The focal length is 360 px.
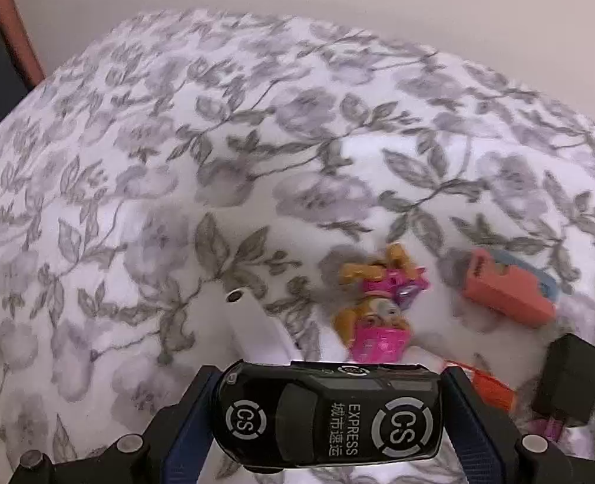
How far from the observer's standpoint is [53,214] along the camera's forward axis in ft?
1.005

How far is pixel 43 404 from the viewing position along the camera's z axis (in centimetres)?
20.9

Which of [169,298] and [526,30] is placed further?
[526,30]

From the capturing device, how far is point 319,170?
0.972 feet

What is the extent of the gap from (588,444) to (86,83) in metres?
0.706

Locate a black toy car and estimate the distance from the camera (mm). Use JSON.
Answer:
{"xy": [327, 418], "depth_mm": 90}

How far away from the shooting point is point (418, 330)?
219 millimetres

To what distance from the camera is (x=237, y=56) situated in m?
0.412

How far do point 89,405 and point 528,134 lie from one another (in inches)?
18.03

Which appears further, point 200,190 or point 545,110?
point 545,110

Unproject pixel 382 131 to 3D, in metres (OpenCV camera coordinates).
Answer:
(0.076, -0.103, 0.315)

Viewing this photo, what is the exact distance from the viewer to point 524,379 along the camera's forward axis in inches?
7.58

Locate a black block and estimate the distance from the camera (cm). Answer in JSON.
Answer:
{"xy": [571, 379], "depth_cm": 16.4}

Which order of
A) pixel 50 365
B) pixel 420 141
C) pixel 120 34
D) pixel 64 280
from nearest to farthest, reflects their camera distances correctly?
1. pixel 50 365
2. pixel 64 280
3. pixel 420 141
4. pixel 120 34

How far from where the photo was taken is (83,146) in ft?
1.171

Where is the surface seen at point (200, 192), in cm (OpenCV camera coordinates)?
(-8.2, -4.2, 29.6)

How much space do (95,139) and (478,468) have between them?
0.440 m

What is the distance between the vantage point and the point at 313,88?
0.359 metres

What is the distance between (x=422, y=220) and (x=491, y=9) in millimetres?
305
